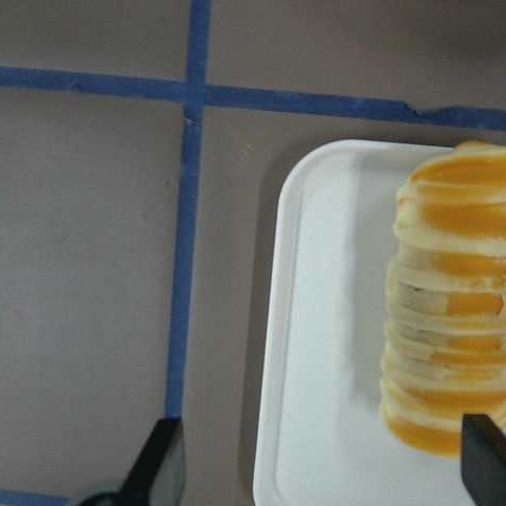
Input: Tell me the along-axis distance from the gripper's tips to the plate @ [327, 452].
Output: around 10.4 centimeters
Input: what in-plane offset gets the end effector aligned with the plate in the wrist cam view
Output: right 1.1 centimeters; down 6.1 centimeters
